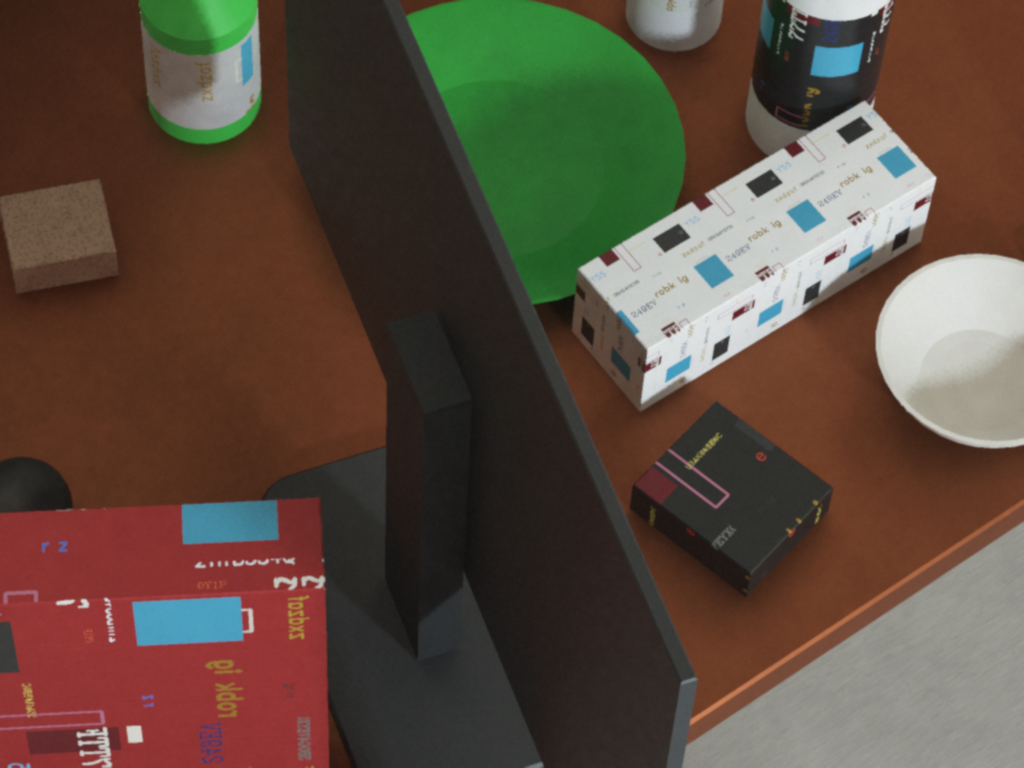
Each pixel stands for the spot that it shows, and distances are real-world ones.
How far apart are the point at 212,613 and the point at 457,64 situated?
57.6 cm

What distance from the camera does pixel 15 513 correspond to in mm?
1717

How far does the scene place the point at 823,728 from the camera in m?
3.003

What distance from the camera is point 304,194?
2.145 metres

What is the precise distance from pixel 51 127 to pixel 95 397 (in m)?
0.195

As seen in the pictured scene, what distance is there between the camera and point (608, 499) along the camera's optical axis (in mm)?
1553

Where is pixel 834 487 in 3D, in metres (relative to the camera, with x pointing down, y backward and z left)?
(0.060, -2.052, -0.186)

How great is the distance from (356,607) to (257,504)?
0.276 metres

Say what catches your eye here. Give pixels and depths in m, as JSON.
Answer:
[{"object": "monitor", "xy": [461, 458], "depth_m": 1.795}]

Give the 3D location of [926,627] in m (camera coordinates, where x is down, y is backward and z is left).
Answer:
(0.209, -3.056, -0.356)

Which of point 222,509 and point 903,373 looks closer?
point 222,509

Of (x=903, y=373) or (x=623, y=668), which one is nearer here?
(x=623, y=668)

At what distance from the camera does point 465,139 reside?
7.102ft

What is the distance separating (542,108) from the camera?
217.9 cm

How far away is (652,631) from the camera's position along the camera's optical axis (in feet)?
5.017

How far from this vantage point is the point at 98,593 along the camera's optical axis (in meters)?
1.696

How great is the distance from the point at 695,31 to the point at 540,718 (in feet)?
1.798

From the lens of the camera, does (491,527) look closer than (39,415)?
Yes
